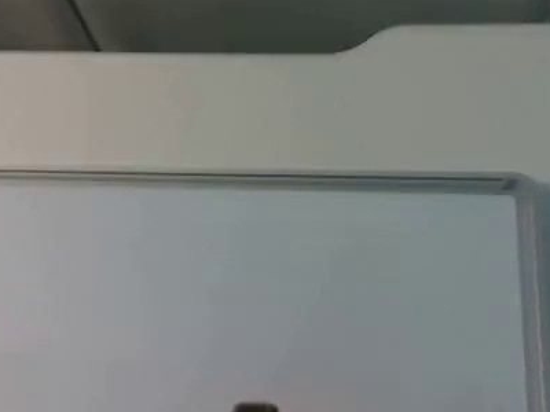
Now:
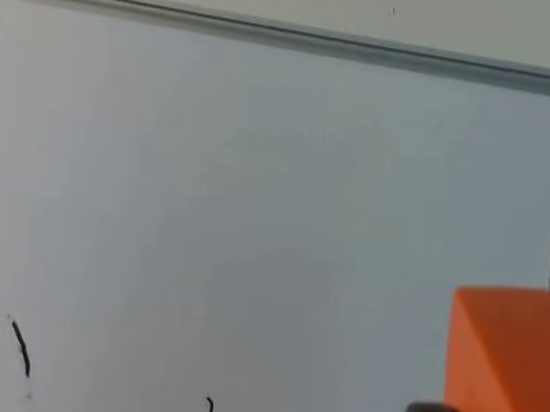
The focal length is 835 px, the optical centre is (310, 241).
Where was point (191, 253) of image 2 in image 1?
[207, 368]
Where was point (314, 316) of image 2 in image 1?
[316, 410]
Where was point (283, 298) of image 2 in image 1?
[288, 397]
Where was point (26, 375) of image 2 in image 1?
out of view
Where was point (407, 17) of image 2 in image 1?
[374, 149]
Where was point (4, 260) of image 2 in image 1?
[54, 394]
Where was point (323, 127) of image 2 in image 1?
[310, 248]
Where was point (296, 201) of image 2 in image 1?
[292, 313]
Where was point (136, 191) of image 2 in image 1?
[158, 323]
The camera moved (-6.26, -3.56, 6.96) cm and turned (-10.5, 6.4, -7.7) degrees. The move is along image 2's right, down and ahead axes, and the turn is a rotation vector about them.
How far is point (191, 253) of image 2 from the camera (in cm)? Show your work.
Match in image 1: (207, 368)
Lens distortion: small
Without the rotation = (207, 368) rotated by (10.5, -6.4, 7.7) degrees = (106, 194)
Parallax in x = 106 - 191 = -85 px
Pixels from centre = 106 - 310 = -204 px
Depth = (focal length * move right - pixels from centre * move ahead) / parallax = (835 * (-6.26) - (-204) * 6.96) / (-85) = (-5227.1 - (-1419.84)) / (-85) = -3807.26 / (-85) = 44.8 cm
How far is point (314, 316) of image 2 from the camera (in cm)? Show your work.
Match in image 1: (316, 410)
Lens distortion: small
Without the rotation = (316, 410) rotated by (10.5, -6.4, 7.7) degrees = (211, 249)
Parallax in x = 211 - 314 = -103 px
Pixels from centre = 211 - 310 = -99 px
Depth = (focal length * move right - pixels from centre * move ahead) / parallax = (835 * (-6.26) - (-99) * 6.96) / (-103) = (-5227.1 - (-689.04)) / (-103) = -4538.06 / (-103) = 44.1 cm
